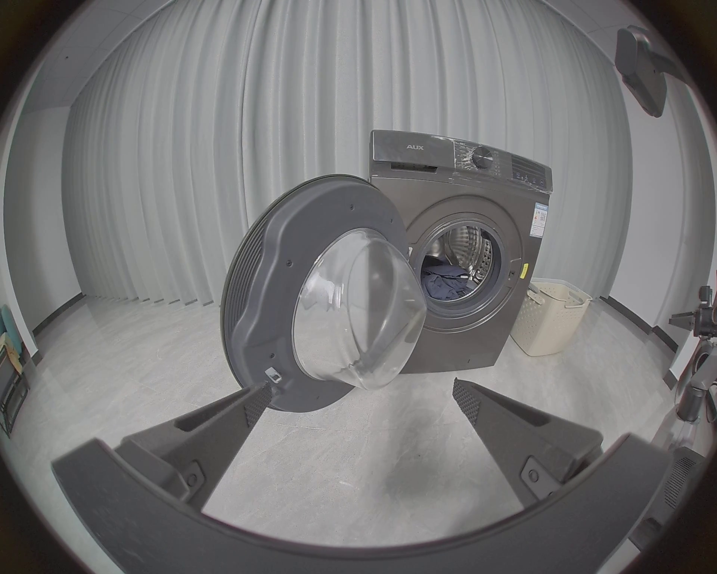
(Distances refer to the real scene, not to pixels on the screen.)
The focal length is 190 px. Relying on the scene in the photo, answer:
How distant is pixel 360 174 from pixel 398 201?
523 mm

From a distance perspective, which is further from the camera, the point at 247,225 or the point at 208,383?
the point at 247,225

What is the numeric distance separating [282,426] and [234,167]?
1234 mm

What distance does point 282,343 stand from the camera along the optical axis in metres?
0.241

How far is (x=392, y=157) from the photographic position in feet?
1.375

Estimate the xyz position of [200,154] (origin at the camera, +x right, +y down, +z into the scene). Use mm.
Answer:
(-902, -764, 790)

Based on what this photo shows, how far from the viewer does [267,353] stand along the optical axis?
228 millimetres

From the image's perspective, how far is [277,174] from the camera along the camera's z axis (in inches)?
34.42

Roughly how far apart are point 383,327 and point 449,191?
1.338 ft

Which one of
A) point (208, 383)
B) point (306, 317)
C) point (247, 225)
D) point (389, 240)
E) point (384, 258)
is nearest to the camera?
point (306, 317)

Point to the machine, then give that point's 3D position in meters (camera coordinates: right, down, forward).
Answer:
(463, 254), at (0.503, -0.152, 0.834)

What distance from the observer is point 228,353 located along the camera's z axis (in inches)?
7.90

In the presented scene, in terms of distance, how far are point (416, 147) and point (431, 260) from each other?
50.8 centimetres

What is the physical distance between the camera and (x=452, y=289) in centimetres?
72.4

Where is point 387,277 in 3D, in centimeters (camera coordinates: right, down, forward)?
(5.0, -1.4, 31.7)

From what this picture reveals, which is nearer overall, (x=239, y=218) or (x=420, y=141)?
(x=420, y=141)

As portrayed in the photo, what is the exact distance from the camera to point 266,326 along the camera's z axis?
0.706 feet

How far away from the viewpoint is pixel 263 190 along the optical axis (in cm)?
93.1
